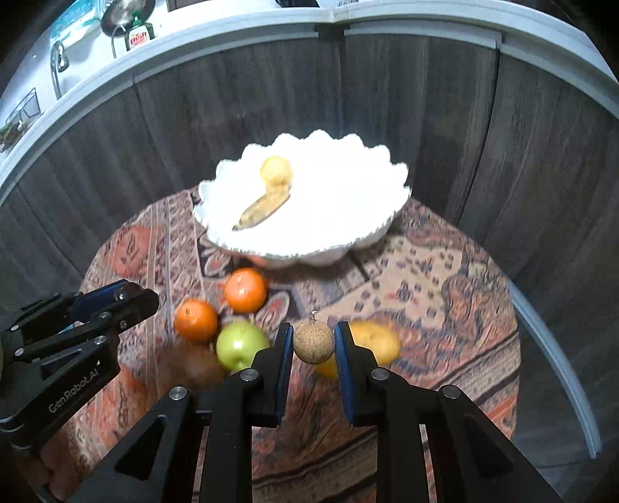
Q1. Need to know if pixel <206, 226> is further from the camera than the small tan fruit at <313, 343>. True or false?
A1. True.

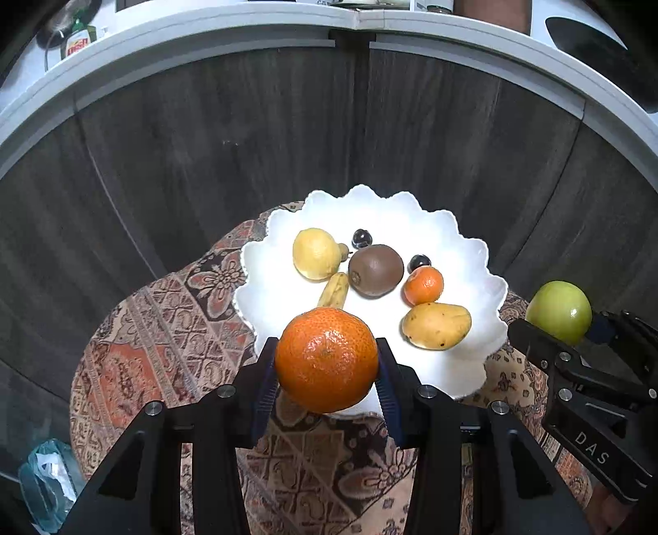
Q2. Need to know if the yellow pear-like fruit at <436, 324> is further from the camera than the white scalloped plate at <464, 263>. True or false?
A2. False.

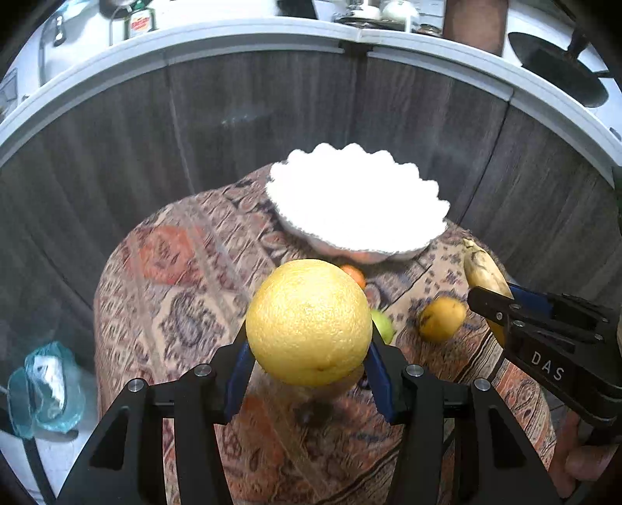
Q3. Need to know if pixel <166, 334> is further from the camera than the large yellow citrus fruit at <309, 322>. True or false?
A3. True.

